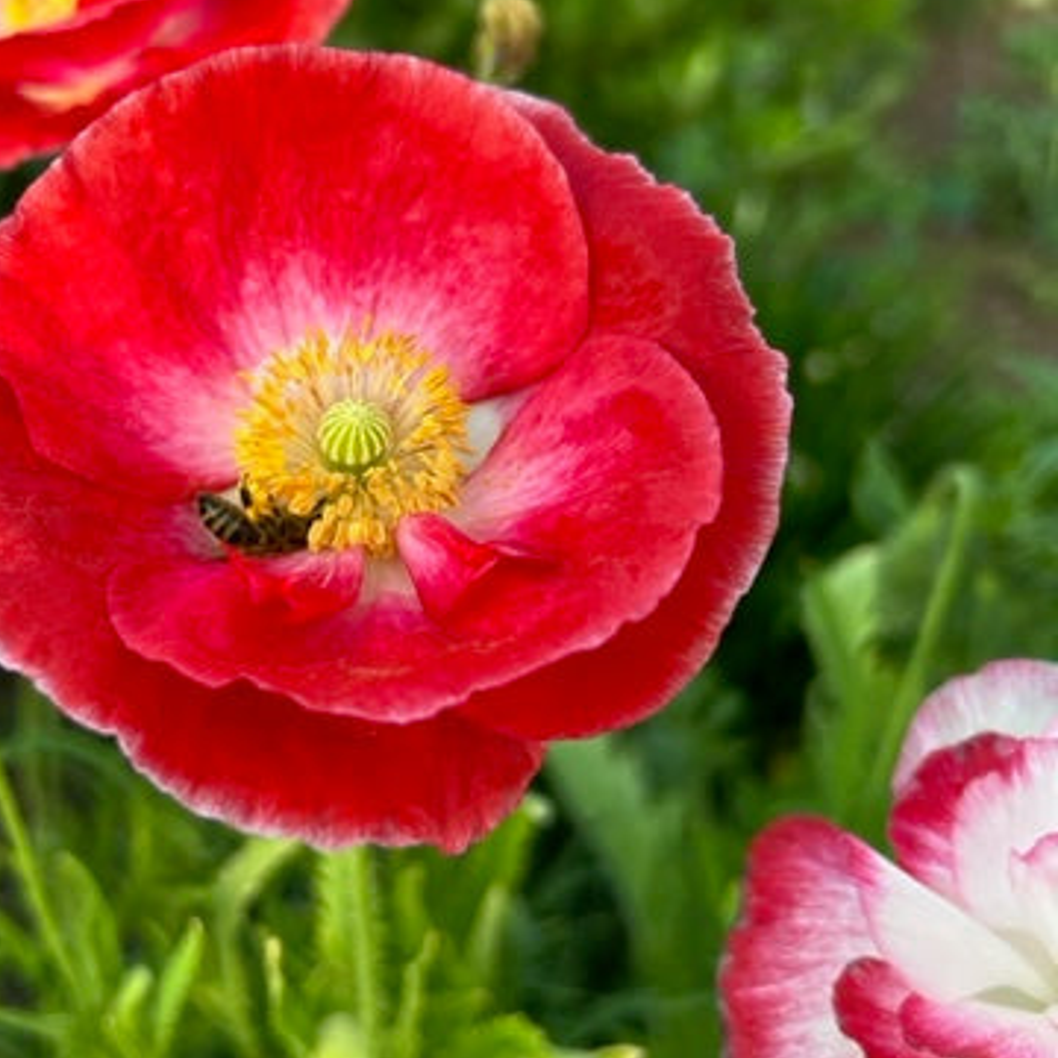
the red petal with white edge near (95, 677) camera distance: 0.259 m
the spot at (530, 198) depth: 0.279 m
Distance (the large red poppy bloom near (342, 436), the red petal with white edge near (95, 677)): 0.036 m
